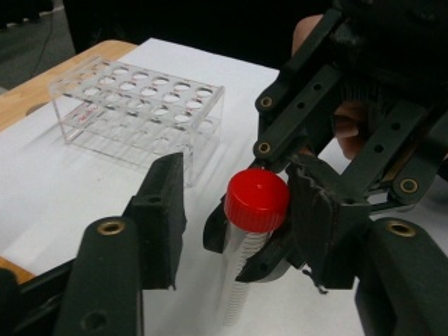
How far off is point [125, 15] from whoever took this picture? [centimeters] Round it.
Point [125, 15] sits about 135 cm away.

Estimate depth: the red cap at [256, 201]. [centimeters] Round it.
Somewhere near 10 cm.

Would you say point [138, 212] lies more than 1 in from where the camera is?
Yes

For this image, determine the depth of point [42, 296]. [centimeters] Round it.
6 cm.

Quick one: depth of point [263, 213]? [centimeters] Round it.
Depth: 10 cm.

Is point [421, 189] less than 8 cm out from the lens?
No

